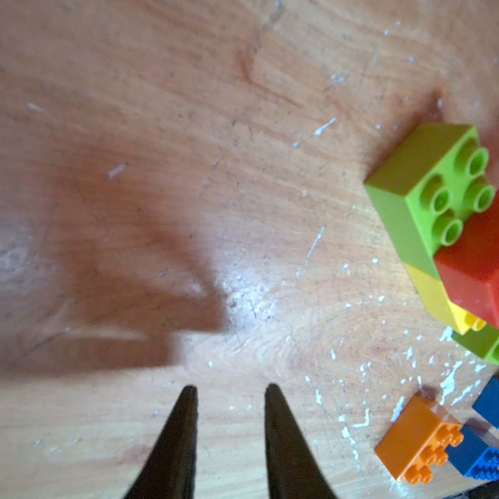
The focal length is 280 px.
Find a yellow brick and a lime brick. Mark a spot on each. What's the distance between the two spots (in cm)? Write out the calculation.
Yellow brick: at (440, 307), depth ≈ 13.7 cm
Lime brick: at (427, 189), depth ≈ 9.5 cm
Difference in the image plane ≈ 6.0 cm
Depth difference = 13.7 − 9.5 = 4.2 cm
Straight-line distance = √(difference in the image plane² + depth difference²) = √(6.0² + 4.2²) = 7.3 cm
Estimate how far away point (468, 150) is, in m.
0.09
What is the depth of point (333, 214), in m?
0.11
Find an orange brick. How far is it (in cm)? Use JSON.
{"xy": [424, 430], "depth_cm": 17.6}
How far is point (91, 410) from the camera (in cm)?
10.1
